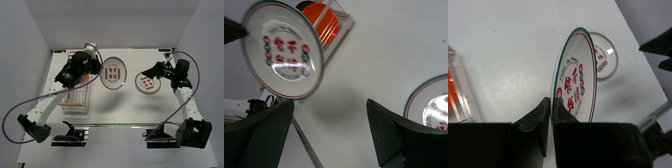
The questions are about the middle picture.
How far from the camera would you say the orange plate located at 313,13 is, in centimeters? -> The range from the camera to the orange plate located at 313,13 is 53.0cm.
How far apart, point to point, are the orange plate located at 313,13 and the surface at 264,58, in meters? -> The distance of the orange plate located at 313,13 from the surface at 264,58 is about 0.324m.
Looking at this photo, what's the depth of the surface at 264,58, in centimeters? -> The surface at 264,58 appears at a camera distance of 30.5cm.
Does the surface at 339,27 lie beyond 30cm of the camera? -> Yes
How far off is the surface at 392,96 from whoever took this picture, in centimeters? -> From the lens, the surface at 392,96 is about 36.7cm away.
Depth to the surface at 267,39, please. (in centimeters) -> The distance between the lens and the surface at 267,39 is 28.1cm.
